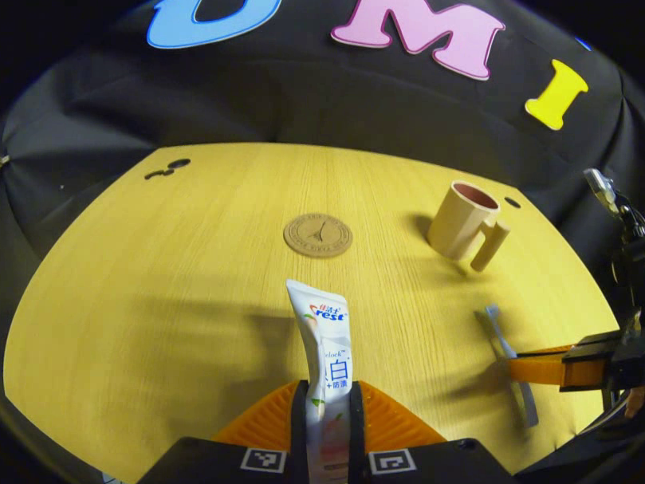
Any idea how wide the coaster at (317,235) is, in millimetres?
Maybe 89 millimetres.

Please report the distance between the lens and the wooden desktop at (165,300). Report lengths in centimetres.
About 22.7 centimetres from the camera.

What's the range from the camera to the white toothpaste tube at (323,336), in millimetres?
Approximately 138 millimetres.

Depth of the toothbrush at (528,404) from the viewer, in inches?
That's 7.2 inches.

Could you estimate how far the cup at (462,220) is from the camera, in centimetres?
28.7 centimetres from the camera.

